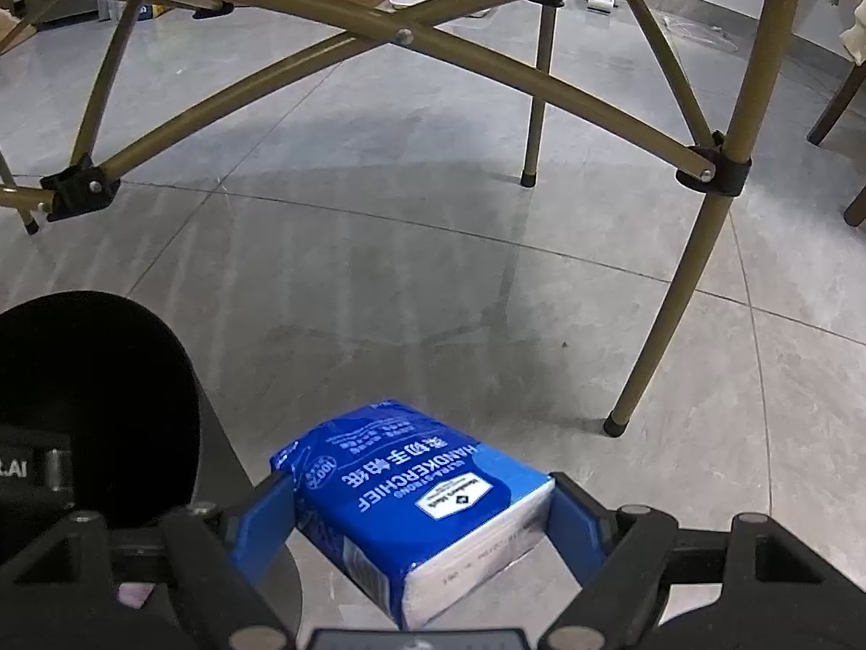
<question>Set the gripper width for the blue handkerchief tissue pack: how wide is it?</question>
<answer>0.049 metres</answer>
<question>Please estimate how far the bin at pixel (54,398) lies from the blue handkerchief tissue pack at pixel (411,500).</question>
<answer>0.307 metres</answer>
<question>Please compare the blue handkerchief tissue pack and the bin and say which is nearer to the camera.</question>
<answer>the blue handkerchief tissue pack</answer>
